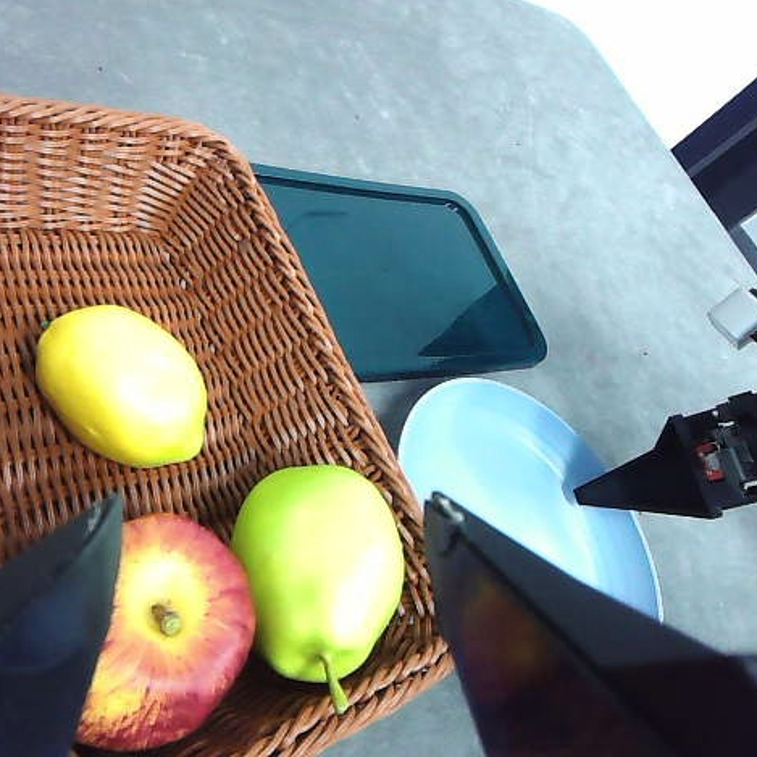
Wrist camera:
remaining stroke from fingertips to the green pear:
116mm
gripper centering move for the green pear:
Right: 15mm, down: 86mm
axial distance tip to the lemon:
160mm
